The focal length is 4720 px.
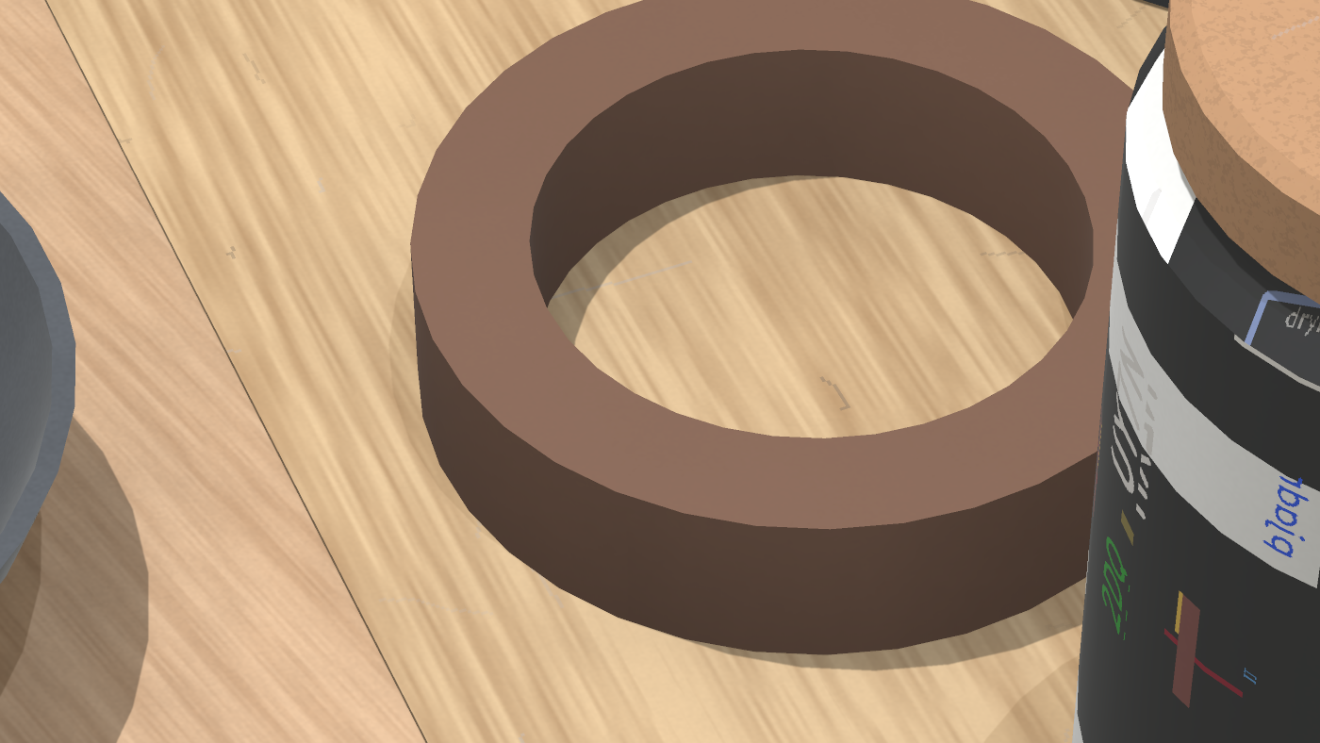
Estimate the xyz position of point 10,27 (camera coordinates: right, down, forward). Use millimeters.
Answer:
(-97, -51, 705)

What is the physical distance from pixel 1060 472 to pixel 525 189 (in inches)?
3.46

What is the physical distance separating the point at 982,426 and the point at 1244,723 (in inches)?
4.58

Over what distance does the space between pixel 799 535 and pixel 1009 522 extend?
1.10 inches

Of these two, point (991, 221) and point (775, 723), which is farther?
point (991, 221)

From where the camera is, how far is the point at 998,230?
2.200ft

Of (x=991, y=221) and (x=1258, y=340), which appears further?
(x=991, y=221)

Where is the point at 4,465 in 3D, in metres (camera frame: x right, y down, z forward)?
(-0.084, 0.012, 0.607)

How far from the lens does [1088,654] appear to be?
1.748 ft

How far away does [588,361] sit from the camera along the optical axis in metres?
0.619

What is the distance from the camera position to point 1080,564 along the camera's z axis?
621 millimetres

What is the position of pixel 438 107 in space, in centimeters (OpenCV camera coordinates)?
(-3.2, -3.9, 69.0)

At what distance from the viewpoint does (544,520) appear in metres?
0.616

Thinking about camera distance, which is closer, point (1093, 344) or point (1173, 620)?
point (1173, 620)

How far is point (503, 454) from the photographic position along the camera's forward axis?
0.615 meters

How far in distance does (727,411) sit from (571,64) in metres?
0.055

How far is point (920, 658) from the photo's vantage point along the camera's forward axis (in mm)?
614

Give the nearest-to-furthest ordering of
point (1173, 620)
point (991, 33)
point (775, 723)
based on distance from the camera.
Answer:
point (1173, 620) → point (775, 723) → point (991, 33)

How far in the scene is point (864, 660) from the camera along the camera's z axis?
2.013ft

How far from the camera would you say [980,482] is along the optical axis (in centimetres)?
60.3

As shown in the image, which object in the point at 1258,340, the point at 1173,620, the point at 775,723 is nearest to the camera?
the point at 1258,340

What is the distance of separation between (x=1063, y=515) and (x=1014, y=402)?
0.63 inches

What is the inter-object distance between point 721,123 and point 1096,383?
8.1 cm
